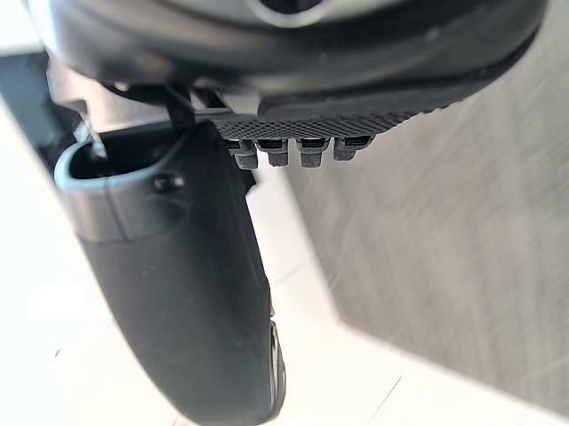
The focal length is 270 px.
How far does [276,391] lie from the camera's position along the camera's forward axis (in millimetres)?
85

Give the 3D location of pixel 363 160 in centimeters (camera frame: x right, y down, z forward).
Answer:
(20.8, -15.8, 74.4)

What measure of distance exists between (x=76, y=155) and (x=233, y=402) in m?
0.07

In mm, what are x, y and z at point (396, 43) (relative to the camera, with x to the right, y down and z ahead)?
(18, -29, 45)

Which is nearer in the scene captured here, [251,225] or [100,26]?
[100,26]

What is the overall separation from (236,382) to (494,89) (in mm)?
656

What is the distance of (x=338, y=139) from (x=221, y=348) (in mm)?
100

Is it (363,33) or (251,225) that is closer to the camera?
(363,33)

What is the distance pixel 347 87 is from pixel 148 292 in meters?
0.06

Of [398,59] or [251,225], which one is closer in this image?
[398,59]

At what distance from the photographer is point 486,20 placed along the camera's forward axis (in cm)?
4.4

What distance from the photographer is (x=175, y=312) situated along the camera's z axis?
0.186ft

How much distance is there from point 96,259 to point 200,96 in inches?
1.45

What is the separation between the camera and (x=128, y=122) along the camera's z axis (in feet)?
0.16

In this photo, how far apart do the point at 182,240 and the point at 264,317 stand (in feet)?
0.12

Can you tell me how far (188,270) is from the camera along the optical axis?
54 mm

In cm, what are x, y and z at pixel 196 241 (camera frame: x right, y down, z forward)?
(-1.8, 0.5, 5.4)

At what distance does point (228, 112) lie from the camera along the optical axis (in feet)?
0.20

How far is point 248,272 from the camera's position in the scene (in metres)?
0.07

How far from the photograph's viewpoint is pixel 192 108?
0.06 meters

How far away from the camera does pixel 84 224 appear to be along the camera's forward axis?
0.153 feet
